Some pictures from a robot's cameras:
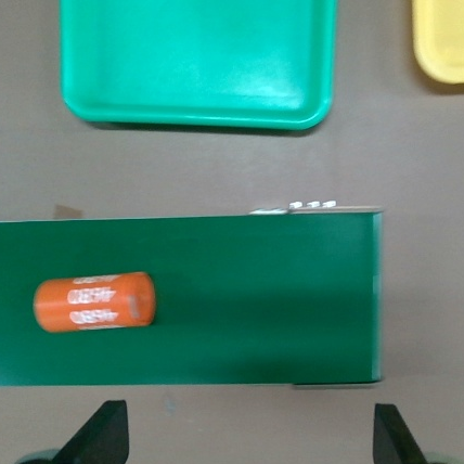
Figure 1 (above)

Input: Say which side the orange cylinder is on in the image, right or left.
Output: left
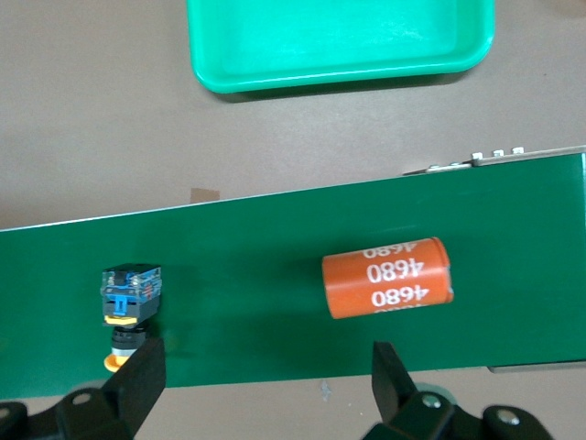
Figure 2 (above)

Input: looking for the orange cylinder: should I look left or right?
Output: right
